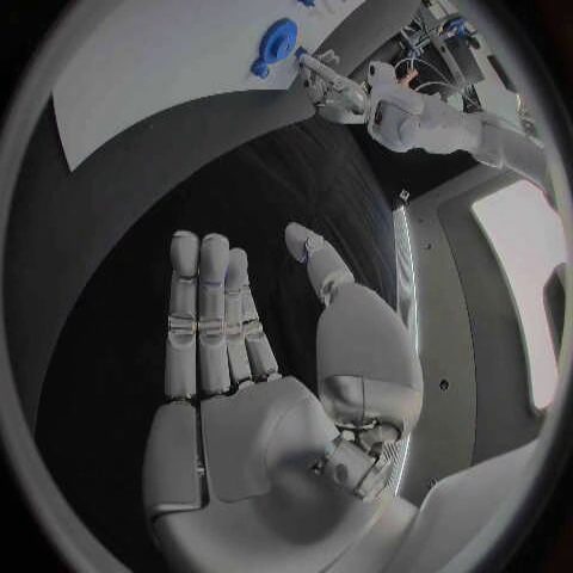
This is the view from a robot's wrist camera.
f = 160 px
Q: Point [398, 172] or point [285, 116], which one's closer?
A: point [285, 116]
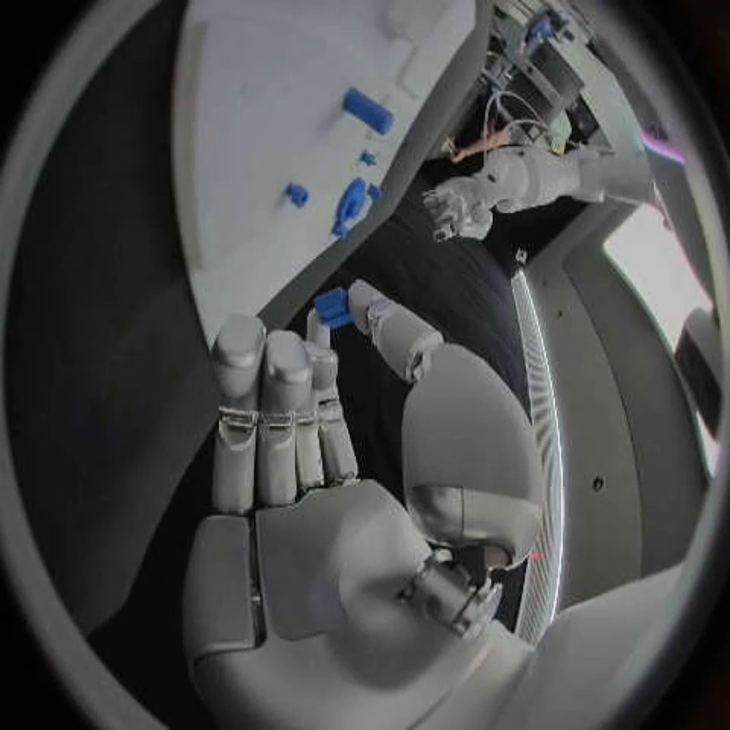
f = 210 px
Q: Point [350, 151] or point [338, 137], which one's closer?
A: point [338, 137]
